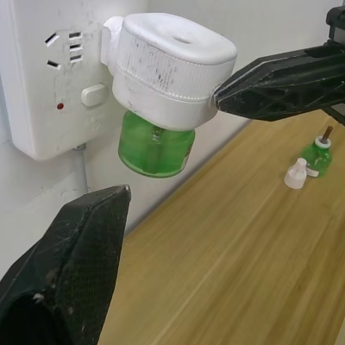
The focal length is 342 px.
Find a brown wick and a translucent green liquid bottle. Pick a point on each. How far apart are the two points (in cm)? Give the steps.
Brown wick: at (328, 132), depth ≈ 44.8 cm
Translucent green liquid bottle: at (155, 143), depth ≈ 17.8 cm
Offset in the image plane ≈ 18.0 cm
Depth offset = 44.8 - 17.8 = 27.0 cm
Straight-line distance = √(offset in the image plane² + depth offset²) = √(18.0² + 27.0²) = 32.4 cm
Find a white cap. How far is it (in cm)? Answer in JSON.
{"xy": [296, 173], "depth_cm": 45.2}
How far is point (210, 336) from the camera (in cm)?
32.2
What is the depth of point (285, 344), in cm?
32.3
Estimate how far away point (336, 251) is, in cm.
40.3
